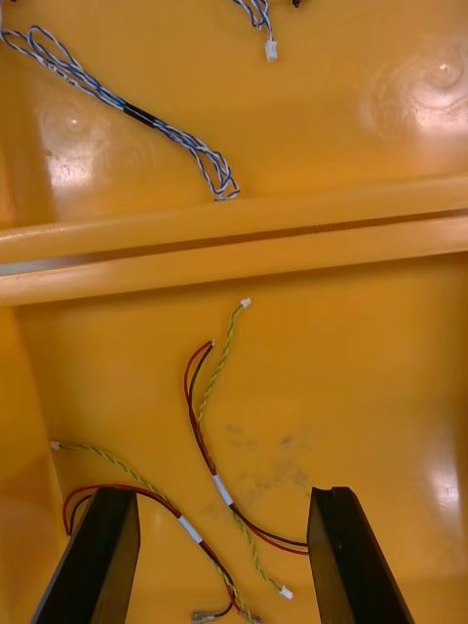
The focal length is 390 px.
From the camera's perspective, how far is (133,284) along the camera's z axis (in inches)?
6.70

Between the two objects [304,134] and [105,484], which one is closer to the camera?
[304,134]

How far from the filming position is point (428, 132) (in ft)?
0.691

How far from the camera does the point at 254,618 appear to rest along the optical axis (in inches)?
10.76

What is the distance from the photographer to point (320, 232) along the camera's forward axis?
0.163 metres

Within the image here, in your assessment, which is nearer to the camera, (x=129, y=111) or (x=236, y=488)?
(x=129, y=111)

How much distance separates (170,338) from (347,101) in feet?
0.557

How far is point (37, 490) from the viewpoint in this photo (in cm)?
24.9

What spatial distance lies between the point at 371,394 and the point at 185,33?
0.771ft

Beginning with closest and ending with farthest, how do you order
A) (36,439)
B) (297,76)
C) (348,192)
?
1. (348,192)
2. (297,76)
3. (36,439)

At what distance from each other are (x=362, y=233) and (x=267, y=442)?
5.93 inches

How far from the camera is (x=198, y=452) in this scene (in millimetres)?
254

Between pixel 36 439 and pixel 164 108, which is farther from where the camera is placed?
pixel 36 439

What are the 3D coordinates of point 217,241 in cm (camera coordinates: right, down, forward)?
(-0.3, -3.0, 16.6)

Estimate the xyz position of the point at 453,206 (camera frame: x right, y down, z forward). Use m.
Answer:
(0.094, -0.043, 0.157)

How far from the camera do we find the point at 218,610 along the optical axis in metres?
0.276

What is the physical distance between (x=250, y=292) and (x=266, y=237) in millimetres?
72

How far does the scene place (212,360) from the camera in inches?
9.51

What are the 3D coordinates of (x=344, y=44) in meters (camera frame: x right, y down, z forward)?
(0.064, -0.143, 0.204)

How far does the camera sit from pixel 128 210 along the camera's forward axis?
0.746 ft

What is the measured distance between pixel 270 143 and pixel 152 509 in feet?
0.812

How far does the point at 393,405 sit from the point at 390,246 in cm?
12.4

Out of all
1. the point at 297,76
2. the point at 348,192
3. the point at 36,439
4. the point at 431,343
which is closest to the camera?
the point at 348,192
